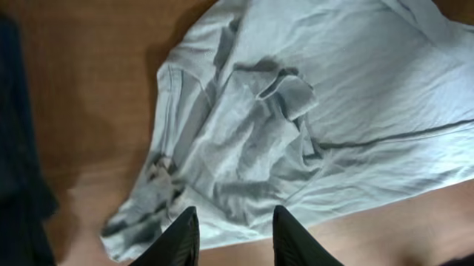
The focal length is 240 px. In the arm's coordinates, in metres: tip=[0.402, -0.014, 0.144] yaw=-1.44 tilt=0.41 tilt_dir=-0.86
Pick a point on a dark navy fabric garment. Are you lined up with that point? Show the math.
Dark navy fabric garment: at (28, 204)
Going straight down, the gripper lands at: (183, 132)
Error right in the picture ≈ -0.110 m
Error up in the picture ≈ -0.029 m
Picture right, in the arm's axes = (cos(yaw), sin(yaw)) = (cos(-1.44), sin(-1.44)) = (0.130, -0.991)
Picture up, in the arm's axes = (-sin(yaw), cos(yaw)) = (0.991, 0.130)
Move = error right · picture right + error up · picture up = -0.110 · (0.130, -0.991) + (-0.029) · (0.991, 0.130) = (-0.043, 0.105) m
Target = tip + move = (0.402, -0.014) + (-0.043, 0.105) = (0.359, 0.091) m
Length of the move = √((-0.043)² + 0.105²) = 0.113 m
Lined up (within 0.02 m)? 0.113 ≥ 0.02, so no
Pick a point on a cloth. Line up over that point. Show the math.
Cloth: at (315, 118)
Going straight down, the gripper lands at: (183, 132)
Error right in the picture ≈ 0.155 m
Error up in the picture ≈ 0.006 m
Picture right, in the arm's axes = (cos(yaw), sin(yaw)) = (cos(-1.44), sin(-1.44)) = (0.130, -0.991)
Picture up, in the arm's axes = (-sin(yaw), cos(yaw)) = (0.991, 0.130)
Move = error right · picture right + error up · picture up = 0.155 · (0.130, -0.991) + 0.006 · (0.991, 0.130) = (0.026, -0.153) m
Target = tip + move = (0.402, -0.014) + (0.026, -0.153) = (0.428, -0.167) m
Length of the move = √(0.026² + (-0.153)²) = 0.155 m
Lined up to begin with (within 0.02 m)? 0.155 ≥ 0.02, so no
